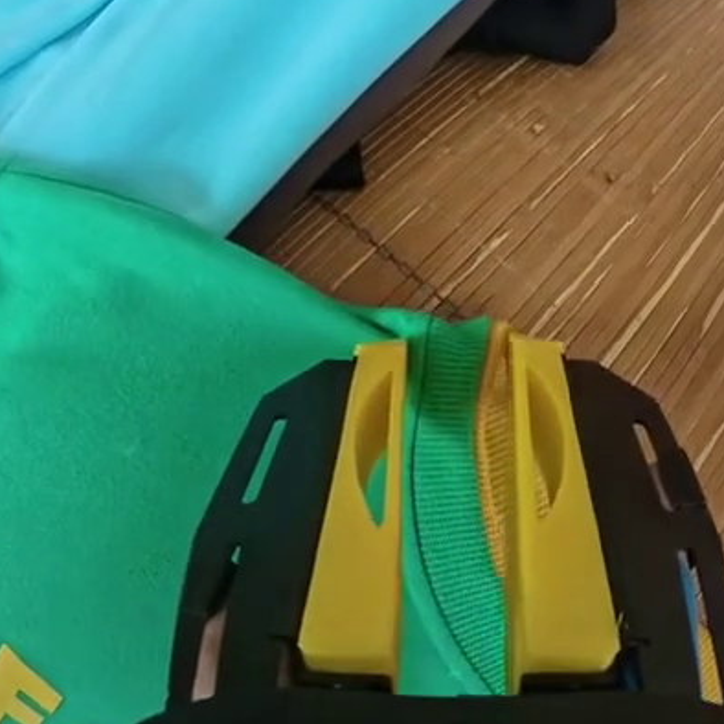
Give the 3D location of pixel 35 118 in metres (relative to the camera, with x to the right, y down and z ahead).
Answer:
(-0.163, -0.113, 0.209)

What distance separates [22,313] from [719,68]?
39.5 cm

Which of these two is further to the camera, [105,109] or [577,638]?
[105,109]

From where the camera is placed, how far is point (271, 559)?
0.074m

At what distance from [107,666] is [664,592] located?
0.665ft

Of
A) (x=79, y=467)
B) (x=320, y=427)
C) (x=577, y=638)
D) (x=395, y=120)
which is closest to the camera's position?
(x=577, y=638)

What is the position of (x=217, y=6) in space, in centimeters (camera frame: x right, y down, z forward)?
(-7.2, -15.9, 19.9)

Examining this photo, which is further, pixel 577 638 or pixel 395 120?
pixel 395 120

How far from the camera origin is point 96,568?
0.583 feet

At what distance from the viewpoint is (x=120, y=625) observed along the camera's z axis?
17.4 centimetres

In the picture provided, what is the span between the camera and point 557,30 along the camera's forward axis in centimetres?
22.7

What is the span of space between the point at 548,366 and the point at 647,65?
253 mm

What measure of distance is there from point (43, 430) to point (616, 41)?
14.04 inches

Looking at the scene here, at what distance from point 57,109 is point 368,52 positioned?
0.491 ft

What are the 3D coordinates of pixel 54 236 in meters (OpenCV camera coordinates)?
(-0.135, -0.052, 0.200)

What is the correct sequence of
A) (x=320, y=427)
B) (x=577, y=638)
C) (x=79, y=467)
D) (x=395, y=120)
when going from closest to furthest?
(x=577, y=638)
(x=320, y=427)
(x=79, y=467)
(x=395, y=120)

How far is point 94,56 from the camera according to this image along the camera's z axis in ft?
0.681

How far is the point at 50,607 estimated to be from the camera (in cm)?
17.7

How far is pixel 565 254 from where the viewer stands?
0.212m

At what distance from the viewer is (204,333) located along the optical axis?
7.49 inches

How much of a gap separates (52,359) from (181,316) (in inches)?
2.38

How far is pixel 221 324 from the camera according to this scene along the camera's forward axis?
0.190m

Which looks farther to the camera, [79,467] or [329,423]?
[79,467]
